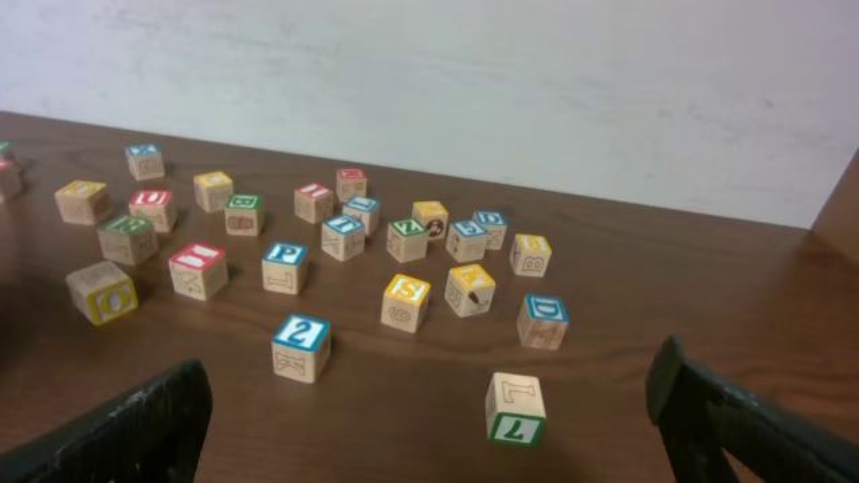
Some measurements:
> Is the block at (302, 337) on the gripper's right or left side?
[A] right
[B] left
[B] left
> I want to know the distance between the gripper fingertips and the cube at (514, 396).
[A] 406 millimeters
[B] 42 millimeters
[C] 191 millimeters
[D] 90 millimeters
[C] 191 millimeters
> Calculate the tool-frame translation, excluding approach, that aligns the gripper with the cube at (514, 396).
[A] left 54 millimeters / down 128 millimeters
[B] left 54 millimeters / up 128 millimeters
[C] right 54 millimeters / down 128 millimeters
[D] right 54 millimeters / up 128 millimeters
[C] right 54 millimeters / down 128 millimeters
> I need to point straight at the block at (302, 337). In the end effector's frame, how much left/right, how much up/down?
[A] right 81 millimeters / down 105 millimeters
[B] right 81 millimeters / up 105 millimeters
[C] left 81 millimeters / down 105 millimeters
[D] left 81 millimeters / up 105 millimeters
[C] left 81 millimeters / down 105 millimeters
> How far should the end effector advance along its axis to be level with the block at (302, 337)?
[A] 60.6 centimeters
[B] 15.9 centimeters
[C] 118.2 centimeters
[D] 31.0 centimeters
[B] 15.9 centimeters
